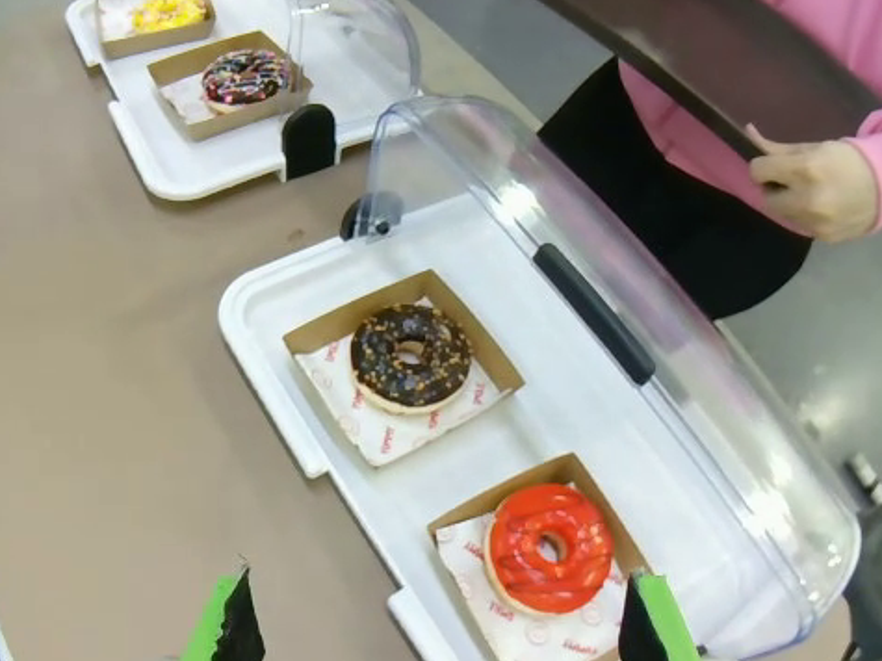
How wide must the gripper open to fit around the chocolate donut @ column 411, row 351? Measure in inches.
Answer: 3.6 inches
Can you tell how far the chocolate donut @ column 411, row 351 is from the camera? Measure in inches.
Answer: 20.1 inches
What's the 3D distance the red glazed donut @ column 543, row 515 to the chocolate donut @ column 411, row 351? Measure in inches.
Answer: 6.2 inches
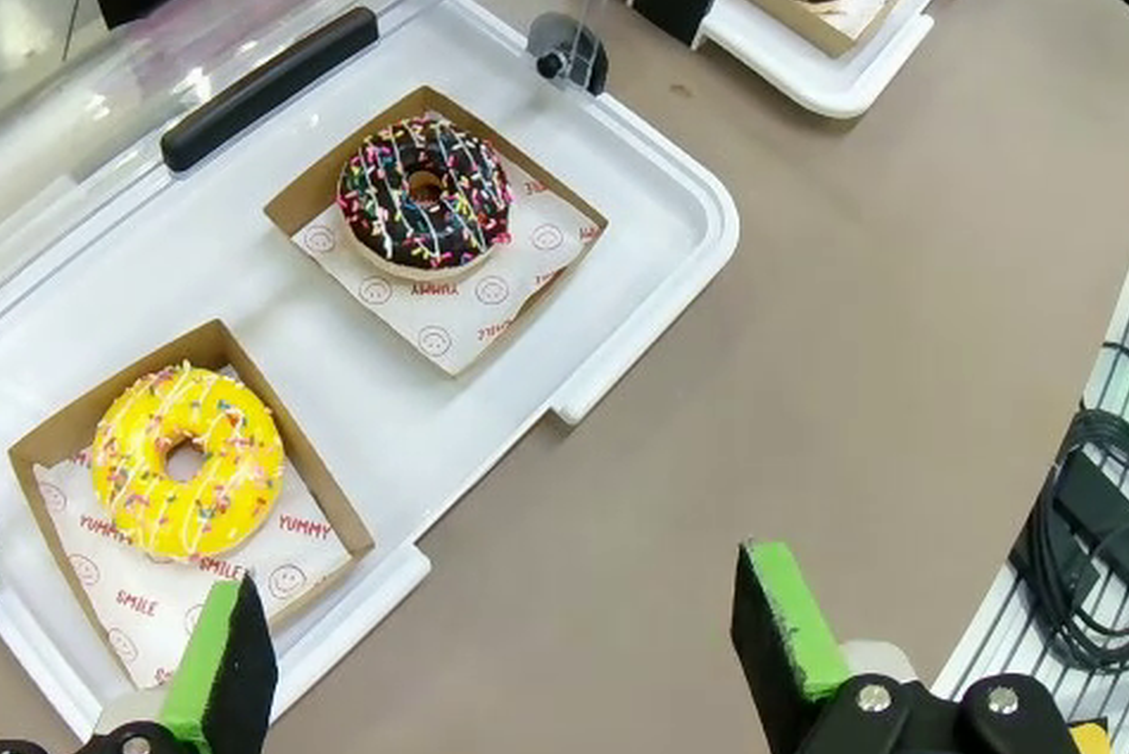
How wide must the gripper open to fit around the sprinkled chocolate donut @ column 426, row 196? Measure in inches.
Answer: 3.5 inches
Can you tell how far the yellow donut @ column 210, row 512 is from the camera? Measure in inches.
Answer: 14.7 inches
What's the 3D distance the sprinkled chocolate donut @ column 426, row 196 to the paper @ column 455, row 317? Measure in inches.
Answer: 2.6 inches
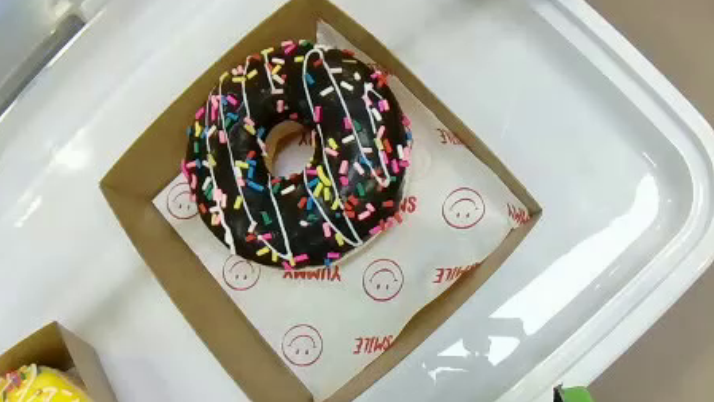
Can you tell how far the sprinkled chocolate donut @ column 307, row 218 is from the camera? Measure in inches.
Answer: 8.4 inches
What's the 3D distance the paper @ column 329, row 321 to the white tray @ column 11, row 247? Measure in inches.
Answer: 7.5 inches
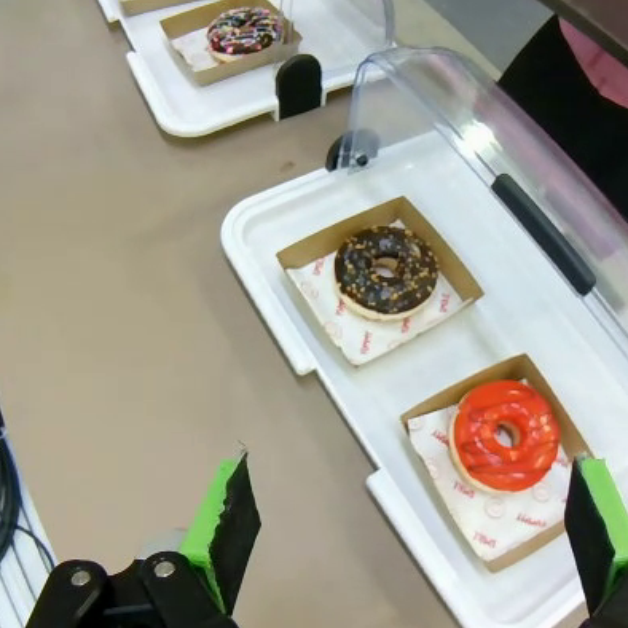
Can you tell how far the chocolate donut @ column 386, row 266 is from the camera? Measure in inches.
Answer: 20.1 inches
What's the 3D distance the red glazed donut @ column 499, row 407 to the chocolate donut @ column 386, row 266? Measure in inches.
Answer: 6.2 inches
